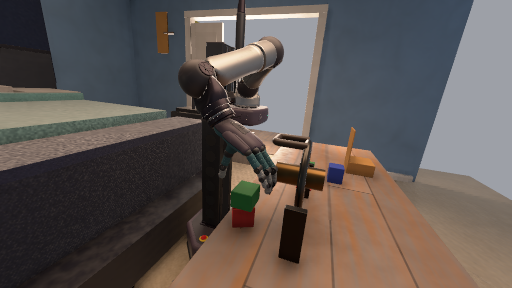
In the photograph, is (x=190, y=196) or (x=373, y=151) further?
(x=373, y=151)

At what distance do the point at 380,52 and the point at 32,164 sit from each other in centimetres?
320.4

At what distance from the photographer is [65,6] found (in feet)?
8.63

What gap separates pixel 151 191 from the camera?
1.31 metres

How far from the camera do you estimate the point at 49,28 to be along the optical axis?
99.08 inches

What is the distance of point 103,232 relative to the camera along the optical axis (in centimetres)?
103.4

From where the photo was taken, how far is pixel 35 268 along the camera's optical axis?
78.7 centimetres

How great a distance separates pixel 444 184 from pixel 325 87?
2.11 m

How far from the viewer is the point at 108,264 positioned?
869mm

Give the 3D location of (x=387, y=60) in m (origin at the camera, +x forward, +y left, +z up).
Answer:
(2.464, -1.651, 1.048)

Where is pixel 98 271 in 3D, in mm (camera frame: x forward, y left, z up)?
(830, 666, -539)

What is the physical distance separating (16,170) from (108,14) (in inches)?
141.88

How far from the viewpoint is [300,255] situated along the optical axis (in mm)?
387

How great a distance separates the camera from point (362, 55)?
8.316ft

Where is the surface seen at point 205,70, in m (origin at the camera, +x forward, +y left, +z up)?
(0.378, 0.097, 0.142)

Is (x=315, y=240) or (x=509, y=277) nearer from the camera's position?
(x=315, y=240)

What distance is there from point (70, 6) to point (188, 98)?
1889 millimetres

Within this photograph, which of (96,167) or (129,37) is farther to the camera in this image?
(129,37)

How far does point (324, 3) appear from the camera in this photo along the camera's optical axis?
8.301 feet

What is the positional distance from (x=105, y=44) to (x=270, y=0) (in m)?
2.70

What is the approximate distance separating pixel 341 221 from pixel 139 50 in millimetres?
4340

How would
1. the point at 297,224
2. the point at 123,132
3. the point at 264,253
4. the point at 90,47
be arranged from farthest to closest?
the point at 90,47 > the point at 123,132 > the point at 264,253 > the point at 297,224

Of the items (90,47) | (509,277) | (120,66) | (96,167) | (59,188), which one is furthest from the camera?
(120,66)
